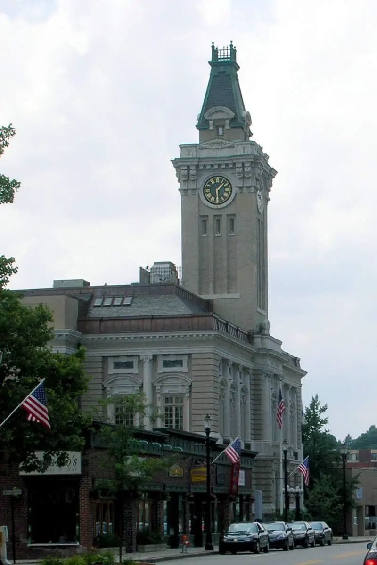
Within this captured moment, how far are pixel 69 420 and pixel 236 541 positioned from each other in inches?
504

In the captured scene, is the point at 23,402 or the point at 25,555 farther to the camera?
the point at 25,555

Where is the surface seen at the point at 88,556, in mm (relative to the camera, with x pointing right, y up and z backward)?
(-3257, -8955, -40688)

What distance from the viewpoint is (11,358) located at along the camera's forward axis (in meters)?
47.0

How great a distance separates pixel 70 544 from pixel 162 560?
398 centimetres

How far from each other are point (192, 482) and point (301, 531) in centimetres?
650

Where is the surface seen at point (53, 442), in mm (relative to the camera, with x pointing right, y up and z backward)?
(-5093, -6036, -46969)

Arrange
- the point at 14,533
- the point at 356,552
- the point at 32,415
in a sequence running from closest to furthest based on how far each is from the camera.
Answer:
the point at 32,415, the point at 14,533, the point at 356,552

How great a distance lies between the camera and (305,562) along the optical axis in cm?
4669

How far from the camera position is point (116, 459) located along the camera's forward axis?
168 ft

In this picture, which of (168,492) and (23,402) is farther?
(168,492)

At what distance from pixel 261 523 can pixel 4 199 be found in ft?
91.1

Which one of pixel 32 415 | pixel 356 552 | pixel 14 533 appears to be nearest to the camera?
pixel 32 415

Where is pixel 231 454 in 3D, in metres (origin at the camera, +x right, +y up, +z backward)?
(2.39, -9.65, -69.75)

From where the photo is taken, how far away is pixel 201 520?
231ft

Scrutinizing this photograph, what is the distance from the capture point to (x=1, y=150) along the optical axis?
1737 inches

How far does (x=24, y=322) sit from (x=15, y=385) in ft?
7.87

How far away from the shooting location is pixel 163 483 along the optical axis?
206 feet

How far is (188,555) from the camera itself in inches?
2180

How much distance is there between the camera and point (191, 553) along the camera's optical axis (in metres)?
56.6

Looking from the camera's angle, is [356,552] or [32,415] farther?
[356,552]

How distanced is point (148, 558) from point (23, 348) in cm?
1105

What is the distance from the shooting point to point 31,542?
169 feet
